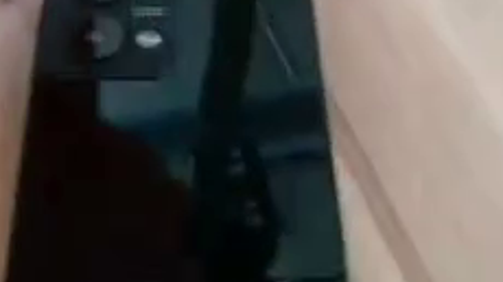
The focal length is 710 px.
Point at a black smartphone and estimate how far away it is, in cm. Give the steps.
Location: (173, 184)
Edges: (11, 238), (343, 257)
Span in pixels = sqrt((343 - 11)^2 + (257 - 238)^2) = 333 px
Physical span: about 7.2 cm
Distance from the camera = focal length * physical span / span in pixels = 710 * 7.2 / 333 = 15.4 cm
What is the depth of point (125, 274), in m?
0.149
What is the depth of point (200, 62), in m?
0.177
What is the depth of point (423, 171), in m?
0.179
